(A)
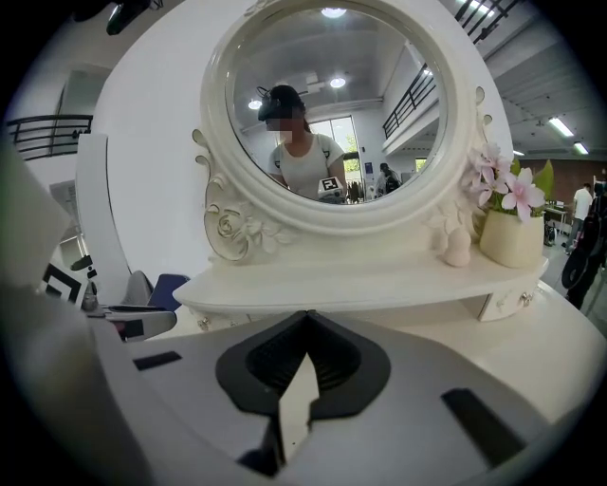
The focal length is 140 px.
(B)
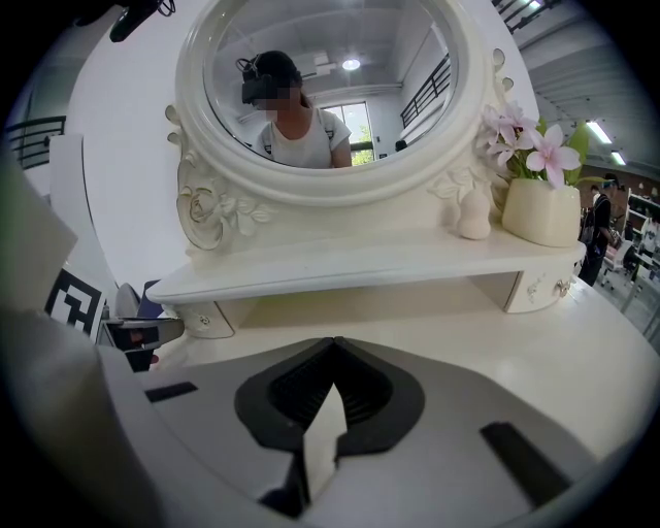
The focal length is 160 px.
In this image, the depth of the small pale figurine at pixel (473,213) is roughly 136 mm.
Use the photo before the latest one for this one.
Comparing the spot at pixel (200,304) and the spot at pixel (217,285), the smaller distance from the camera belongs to the spot at pixel (200,304).
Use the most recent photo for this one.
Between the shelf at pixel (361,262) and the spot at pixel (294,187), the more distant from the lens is the spot at pixel (294,187).
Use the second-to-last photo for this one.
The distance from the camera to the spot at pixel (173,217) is 346 mm.
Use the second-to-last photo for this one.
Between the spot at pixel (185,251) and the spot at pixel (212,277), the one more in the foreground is the spot at pixel (212,277).
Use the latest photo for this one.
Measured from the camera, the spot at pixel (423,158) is 161 mm away.
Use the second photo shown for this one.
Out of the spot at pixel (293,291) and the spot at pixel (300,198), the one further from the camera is the spot at pixel (300,198).
